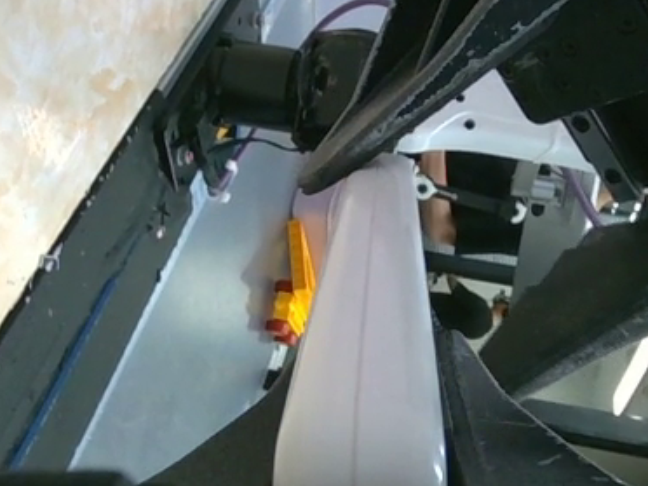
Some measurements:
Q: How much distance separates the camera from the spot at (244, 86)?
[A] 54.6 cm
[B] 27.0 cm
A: A
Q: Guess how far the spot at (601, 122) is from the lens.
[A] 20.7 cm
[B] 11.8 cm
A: A
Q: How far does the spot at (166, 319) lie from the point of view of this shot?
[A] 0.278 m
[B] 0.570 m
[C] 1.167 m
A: B
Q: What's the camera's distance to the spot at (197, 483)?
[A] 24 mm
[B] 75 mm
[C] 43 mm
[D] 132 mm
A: B
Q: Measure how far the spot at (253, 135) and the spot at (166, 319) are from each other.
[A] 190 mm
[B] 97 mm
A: A
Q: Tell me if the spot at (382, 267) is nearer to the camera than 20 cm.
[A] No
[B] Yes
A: B
